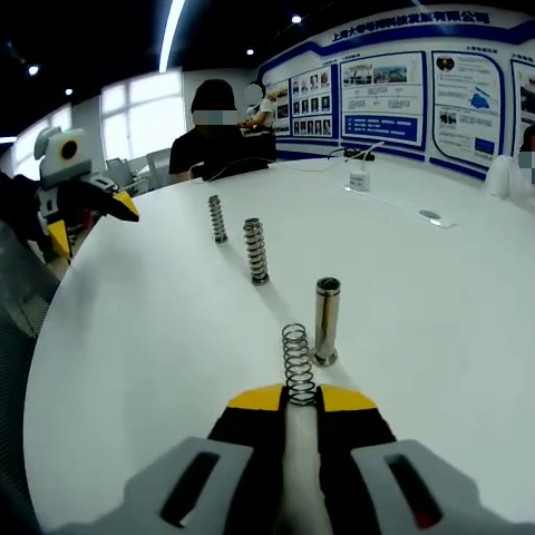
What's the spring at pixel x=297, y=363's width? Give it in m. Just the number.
0.017
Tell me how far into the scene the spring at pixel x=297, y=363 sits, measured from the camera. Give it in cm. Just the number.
13.4
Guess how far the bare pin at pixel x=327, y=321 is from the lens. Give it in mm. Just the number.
116
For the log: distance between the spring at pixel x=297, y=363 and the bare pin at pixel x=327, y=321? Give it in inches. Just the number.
1.5
